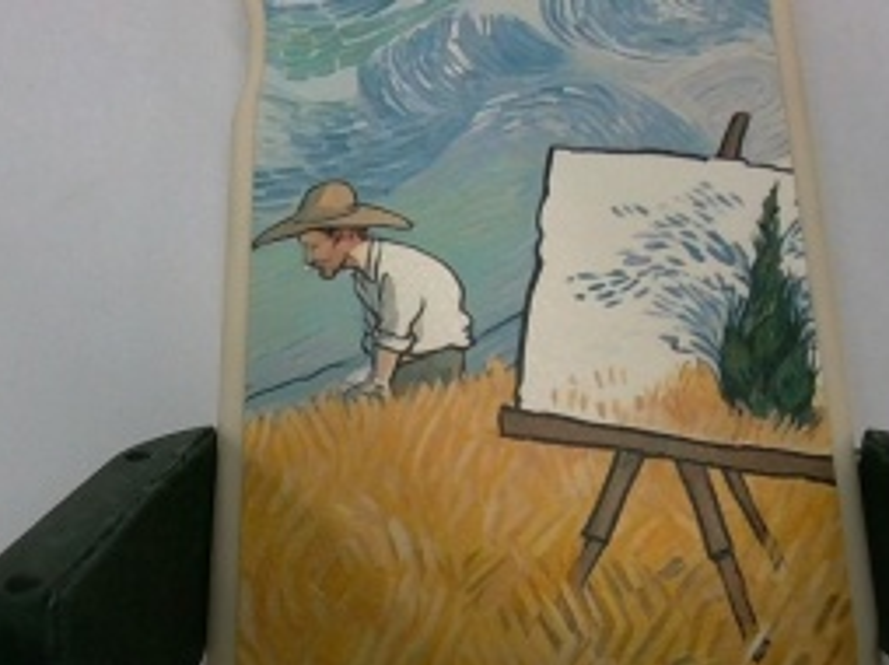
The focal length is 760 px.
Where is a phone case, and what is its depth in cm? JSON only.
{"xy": [540, 610], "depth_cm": 8.2}
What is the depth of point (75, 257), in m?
0.120
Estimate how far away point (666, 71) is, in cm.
9.7
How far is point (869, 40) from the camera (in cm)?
12.5
